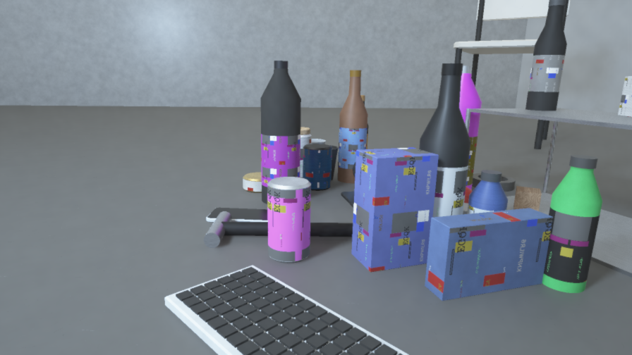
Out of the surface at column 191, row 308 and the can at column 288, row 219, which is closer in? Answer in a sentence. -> Checking the surface at column 191, row 308 against the can at column 288, row 219, the one with less depth is the surface at column 191, row 308.
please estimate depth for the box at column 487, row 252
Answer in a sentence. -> From the viewpoint of this photo, the box at column 487, row 252 is 517 millimeters away.
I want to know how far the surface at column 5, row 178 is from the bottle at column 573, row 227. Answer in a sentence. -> In the real scene, the surface at column 5, row 178 and the bottle at column 573, row 227 are separated by 1285 millimeters, point to point.
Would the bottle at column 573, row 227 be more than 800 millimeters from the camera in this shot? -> No.
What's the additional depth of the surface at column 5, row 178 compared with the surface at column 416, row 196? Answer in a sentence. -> Compared with the surface at column 416, row 196, the surface at column 5, row 178 is farther from the lens by 481 millimeters.
